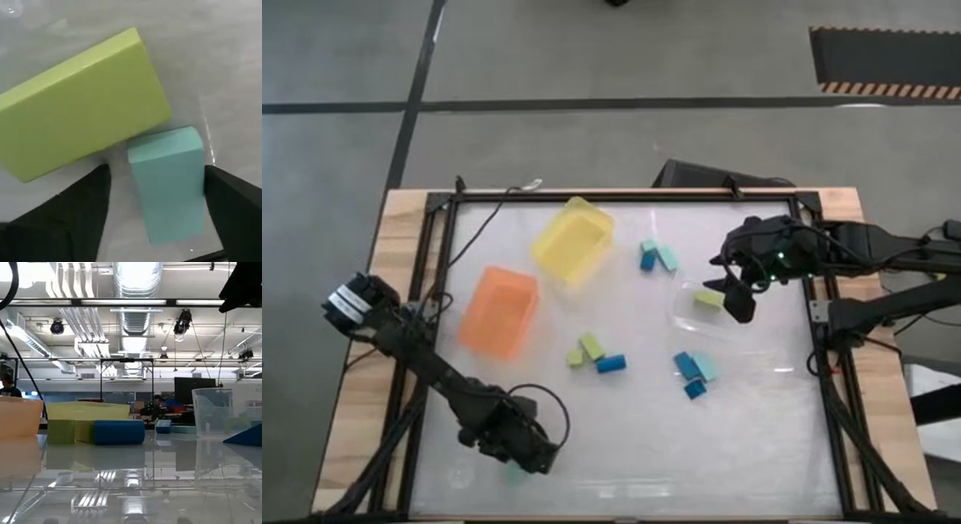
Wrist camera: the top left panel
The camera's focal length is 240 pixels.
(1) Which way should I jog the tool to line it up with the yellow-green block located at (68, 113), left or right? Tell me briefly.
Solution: From what I can see, left.
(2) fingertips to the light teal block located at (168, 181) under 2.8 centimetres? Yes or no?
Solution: Yes
